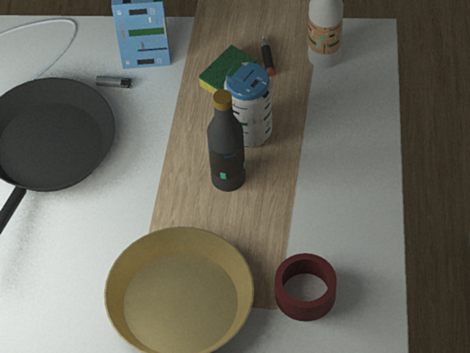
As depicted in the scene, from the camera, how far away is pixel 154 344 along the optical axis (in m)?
1.988

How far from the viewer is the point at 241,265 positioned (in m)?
2.024

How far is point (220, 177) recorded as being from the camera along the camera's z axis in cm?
211.3

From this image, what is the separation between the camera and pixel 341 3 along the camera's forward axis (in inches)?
85.76

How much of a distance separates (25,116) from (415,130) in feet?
4.140

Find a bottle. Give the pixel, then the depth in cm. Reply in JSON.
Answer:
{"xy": [225, 145], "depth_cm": 203.0}

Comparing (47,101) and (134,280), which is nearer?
(134,280)

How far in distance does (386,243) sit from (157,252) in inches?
15.00

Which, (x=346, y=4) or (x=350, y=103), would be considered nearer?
(x=350, y=103)

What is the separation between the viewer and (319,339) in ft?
6.520

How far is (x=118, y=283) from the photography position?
2.029 metres

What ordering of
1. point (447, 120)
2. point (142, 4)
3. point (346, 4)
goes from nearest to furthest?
point (142, 4) → point (447, 120) → point (346, 4)

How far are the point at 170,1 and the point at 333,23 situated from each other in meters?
1.341

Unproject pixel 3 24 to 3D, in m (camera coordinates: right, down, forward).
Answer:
(-0.440, -0.288, 2.373)

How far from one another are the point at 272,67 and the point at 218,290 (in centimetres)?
46.0

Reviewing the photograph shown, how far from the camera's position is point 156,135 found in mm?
2217

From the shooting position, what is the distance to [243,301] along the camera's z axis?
2.005m

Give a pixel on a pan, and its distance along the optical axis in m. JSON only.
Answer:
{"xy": [178, 292], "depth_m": 2.038}

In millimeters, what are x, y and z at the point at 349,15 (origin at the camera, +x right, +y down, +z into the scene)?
(313, -438, 3408)
